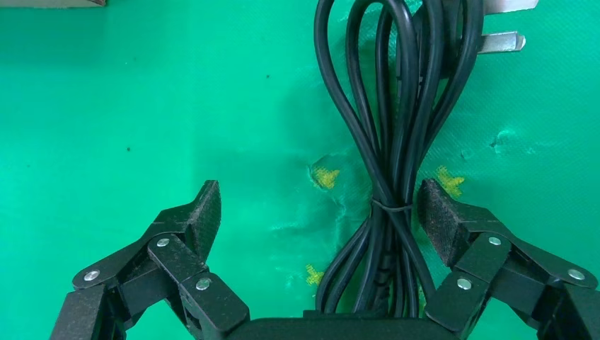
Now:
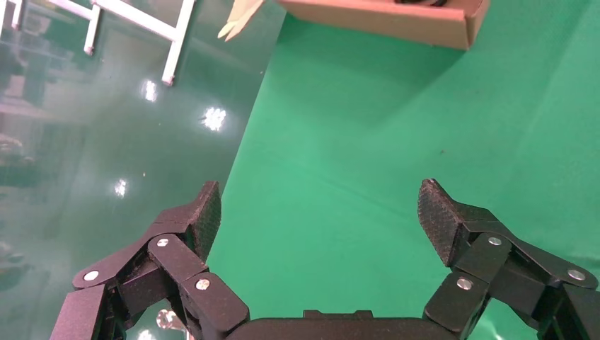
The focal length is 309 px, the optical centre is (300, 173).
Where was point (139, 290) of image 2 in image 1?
on the gripper
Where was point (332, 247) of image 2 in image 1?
hidden
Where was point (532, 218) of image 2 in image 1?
[234, 205]
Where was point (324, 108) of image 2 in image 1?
[6, 129]
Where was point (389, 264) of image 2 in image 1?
hidden
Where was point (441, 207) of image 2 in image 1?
on the gripper
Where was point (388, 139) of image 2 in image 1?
[80, 151]
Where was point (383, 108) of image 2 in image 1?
[60, 113]
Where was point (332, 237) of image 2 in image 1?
hidden
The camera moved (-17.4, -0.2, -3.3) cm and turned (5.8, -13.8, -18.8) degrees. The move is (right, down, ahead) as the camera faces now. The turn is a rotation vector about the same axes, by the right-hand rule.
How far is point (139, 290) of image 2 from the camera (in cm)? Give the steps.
In image 1: it moves with the camera, so can't triangulate
Depth by eye ≈ 9.7 cm
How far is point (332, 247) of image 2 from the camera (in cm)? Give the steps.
In image 1: hidden, so can't triangulate
Depth by eye ≈ 31.7 cm
